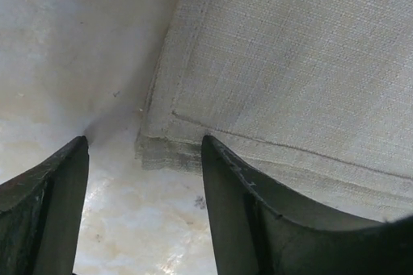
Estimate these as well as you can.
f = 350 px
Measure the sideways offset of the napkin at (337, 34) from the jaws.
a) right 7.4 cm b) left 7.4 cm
a
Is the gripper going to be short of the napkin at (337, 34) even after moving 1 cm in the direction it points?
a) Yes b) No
a
